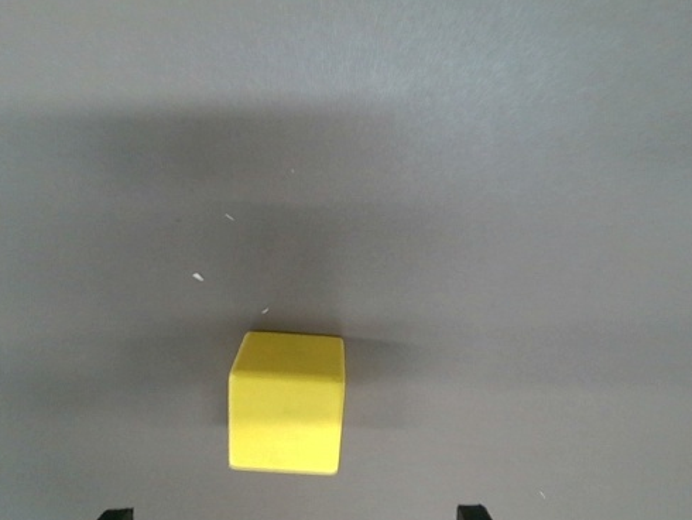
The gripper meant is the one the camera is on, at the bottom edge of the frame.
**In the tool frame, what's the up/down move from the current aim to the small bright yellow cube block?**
Go 1.0 inches up.

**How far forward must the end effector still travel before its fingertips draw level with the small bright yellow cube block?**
About 2.8 inches along the axis.

